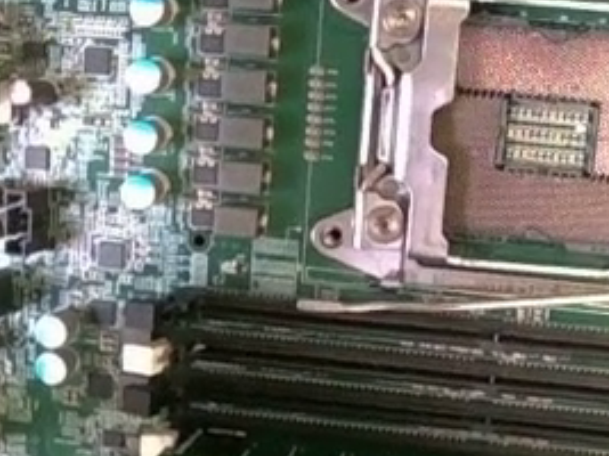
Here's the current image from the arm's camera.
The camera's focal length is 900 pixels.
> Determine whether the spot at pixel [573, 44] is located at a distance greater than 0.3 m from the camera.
no
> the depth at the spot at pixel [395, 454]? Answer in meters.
About 0.213 m from the camera.
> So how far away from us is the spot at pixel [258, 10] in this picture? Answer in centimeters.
Maybe 20.3 cm.
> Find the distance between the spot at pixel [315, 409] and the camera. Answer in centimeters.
About 21.5 cm from the camera.
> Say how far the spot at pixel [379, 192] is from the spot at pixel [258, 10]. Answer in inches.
Estimated: 1.9 in.
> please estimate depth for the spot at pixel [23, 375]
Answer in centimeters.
Estimated at 23.2 cm.
